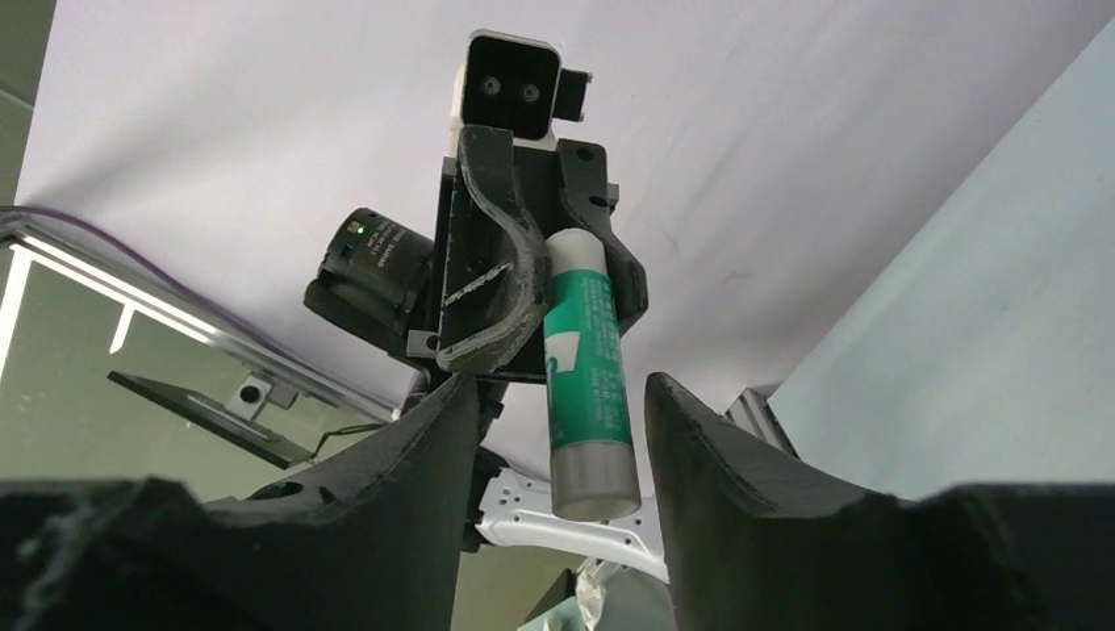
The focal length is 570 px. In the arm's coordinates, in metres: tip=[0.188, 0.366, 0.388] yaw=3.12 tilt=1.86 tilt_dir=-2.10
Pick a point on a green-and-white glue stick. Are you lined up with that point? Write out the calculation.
Green-and-white glue stick: pixel (593, 476)
Going straight down, the gripper lands: below the image
Offset right in the image ≈ 0.001 m
Offset up in the image ≈ -0.038 m (as if seen from straight overhead; perspective puts the point's pixel above the landing spot)
Image right, in the arm's axes = (cos(yaw), sin(yaw)) = (cos(3.12), sin(3.12)) = (-1.000, 0.022)
Image up, in the arm's axes = (-sin(yaw), cos(yaw)) = (-0.022, -1.000)
Move = offset right * image right + offset up * image up = 0.001 * (-1.000, 0.022) + (-0.038) * (-0.022, -1.000) = (0.000, 0.038) m
Target = tip + move = (0.188, 0.366) + (0.000, 0.038) = (0.188, 0.404) m
Length of the move = sqrt(0.000^2 + 0.038^2) = 0.038 m
Lined up (within 0.02 m)? 0.038 >= 0.02, so no
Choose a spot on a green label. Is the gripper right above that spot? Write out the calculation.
Green label: pixel (579, 327)
Going straight down, the gripper lands: below the image
Offset right in the image ≈ 0.018 m
Offset up in the image ≈ -0.010 m (as if seen from straight overhead; perspective puts the point's pixel above the landing spot)
Image right, in the arm's axes = (cos(yaw), sin(yaw)) = (cos(3.12), sin(3.12)) = (-1.000, 0.022)
Image up, in the arm's axes = (-sin(yaw), cos(yaw)) = (-0.022, -1.000)
Move = offset right * image right + offset up * image up = 0.018 * (-1.000, 0.022) + (-0.010) * (-0.022, -1.000) = (-0.018, 0.010) m
Target = tip + move = (0.188, 0.366) + (-0.018, 0.010) = (0.170, 0.376) m
Length of the move = sqrt((-0.018)^2 + 0.010^2) = 0.021 m
Lined up (within 0.02 m)? 0.021 >= 0.02, so no
